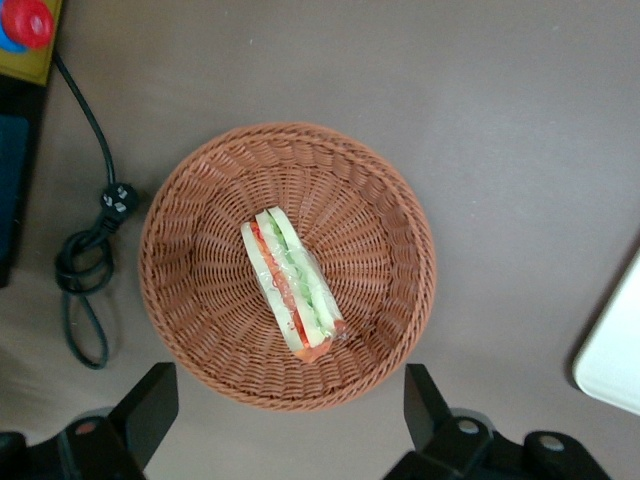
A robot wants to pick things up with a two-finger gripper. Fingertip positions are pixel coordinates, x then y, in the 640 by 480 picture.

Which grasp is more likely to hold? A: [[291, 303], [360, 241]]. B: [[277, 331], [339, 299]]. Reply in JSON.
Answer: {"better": "B", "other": "finger_hits_object"}

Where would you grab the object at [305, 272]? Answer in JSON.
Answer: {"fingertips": [[265, 334], [338, 277]]}

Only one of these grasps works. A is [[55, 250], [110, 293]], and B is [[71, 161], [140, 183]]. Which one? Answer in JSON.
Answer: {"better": "A", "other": "slips"}

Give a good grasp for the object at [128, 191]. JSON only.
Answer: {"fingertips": [[72, 226], [104, 296]]}

